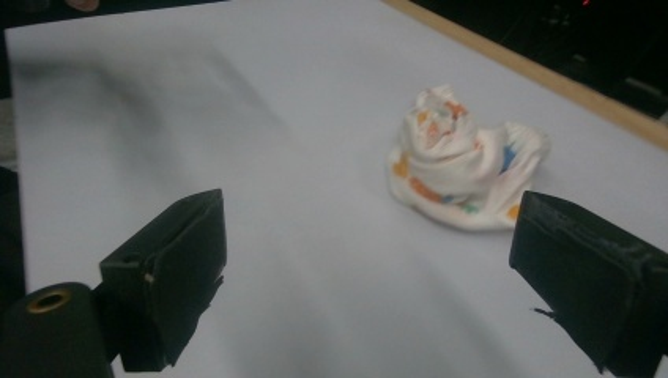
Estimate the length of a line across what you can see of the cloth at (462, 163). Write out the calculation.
Actual span ≈ 7.5 cm
Endpoints: (436, 220), (480, 127)
Apparent span = √((480 - 436)² + (220 - 127)²) = 103 px
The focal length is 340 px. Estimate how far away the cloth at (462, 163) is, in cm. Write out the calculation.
Distance from the camera = focal length × actual span / apparent span = 340 × 7.5 / 103 = 24.8 cm
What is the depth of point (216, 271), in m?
0.082
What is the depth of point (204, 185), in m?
0.256
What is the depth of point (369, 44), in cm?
44.6
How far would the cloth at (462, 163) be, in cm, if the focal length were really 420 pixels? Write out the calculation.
Distance from the camera = focal length × actual span / apparent span = 420 × 7.5 / 103 = 30.6 cm
